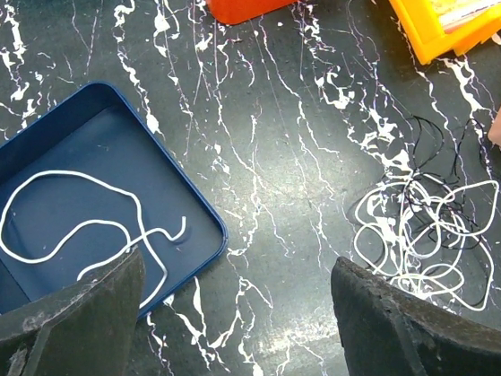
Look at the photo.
Operator: To get the dark blue tray at 90,137 over to the yellow bin at 478,35, would it have to go right or left in the image?
Robot: Right
Operator: Within the camera frame, is the dark blue tray at 90,137 situated up or down from the yellow bin at 478,35?
Robot: Down
